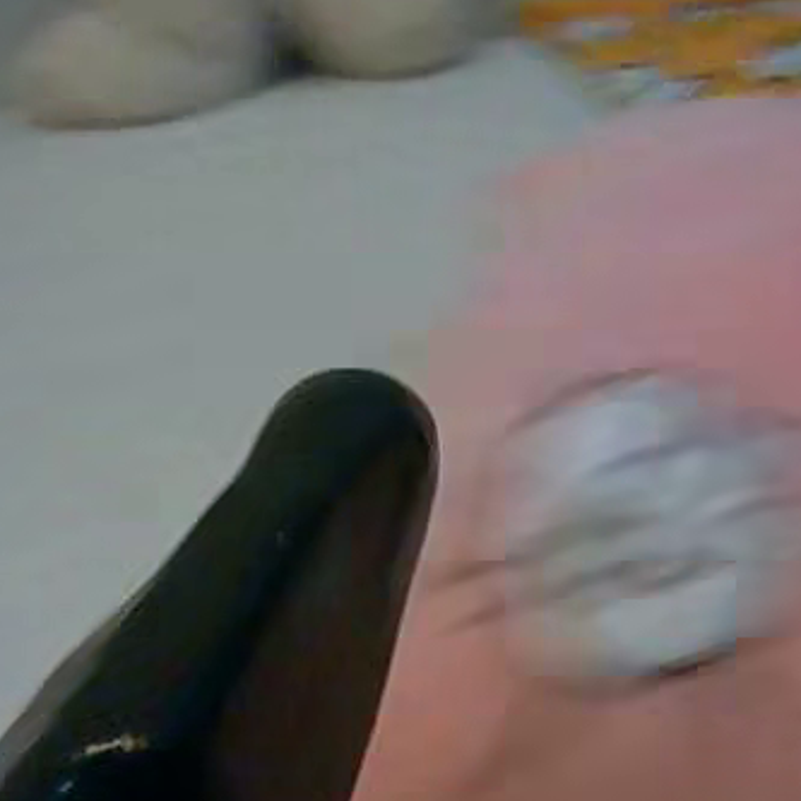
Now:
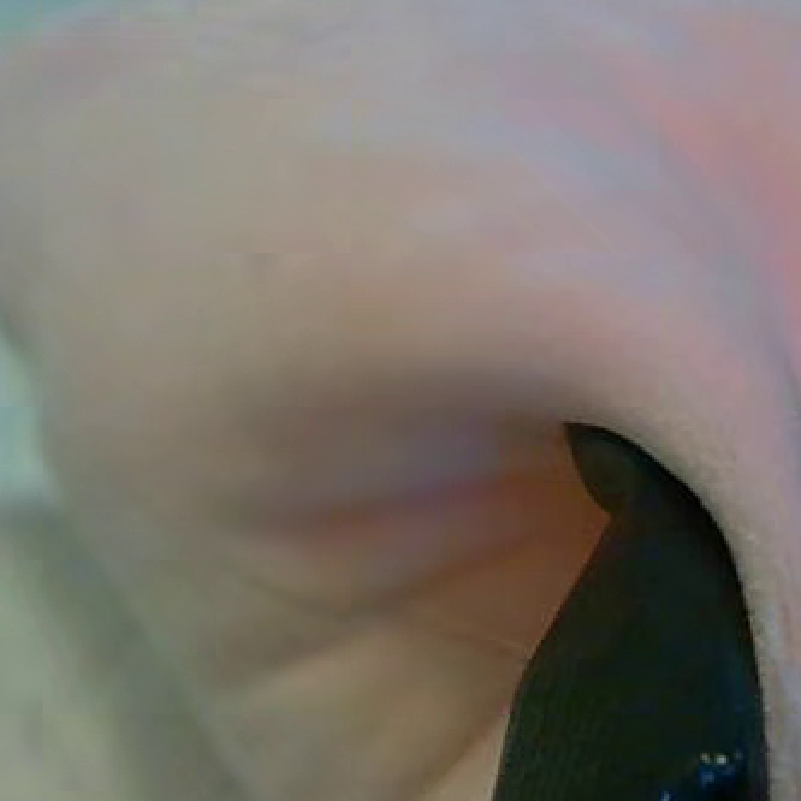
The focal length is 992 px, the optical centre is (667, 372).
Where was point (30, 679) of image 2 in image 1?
hidden
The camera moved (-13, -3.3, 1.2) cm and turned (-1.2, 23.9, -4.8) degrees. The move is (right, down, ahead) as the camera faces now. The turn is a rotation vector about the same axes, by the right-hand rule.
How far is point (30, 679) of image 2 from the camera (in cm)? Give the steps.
Match in image 1: hidden, so can't triangulate
Estimated depth ≈ 27.8 cm
